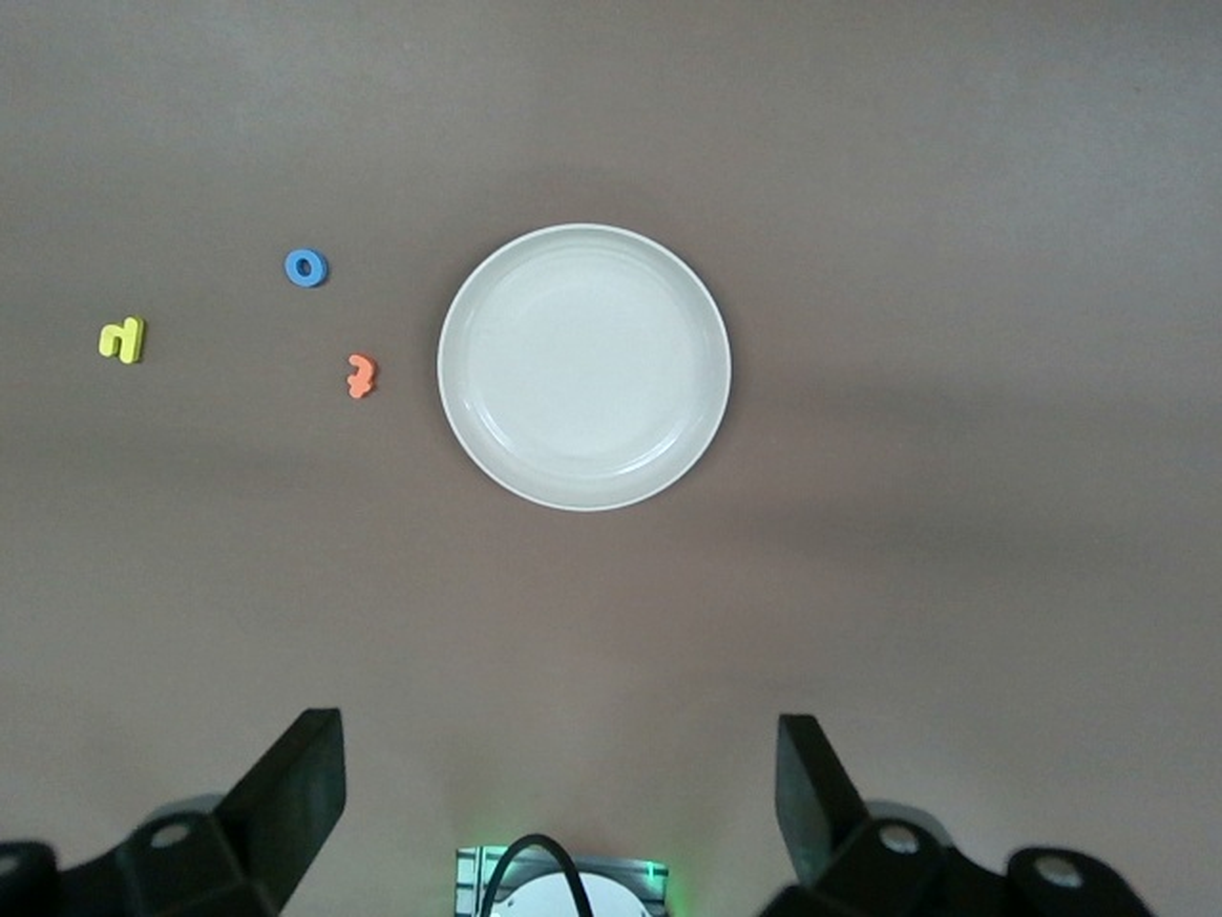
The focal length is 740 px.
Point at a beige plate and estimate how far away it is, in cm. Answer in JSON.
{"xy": [585, 367], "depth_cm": 52.2}
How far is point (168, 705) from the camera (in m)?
0.627
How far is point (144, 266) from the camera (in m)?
0.504
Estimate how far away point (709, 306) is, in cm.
48.8
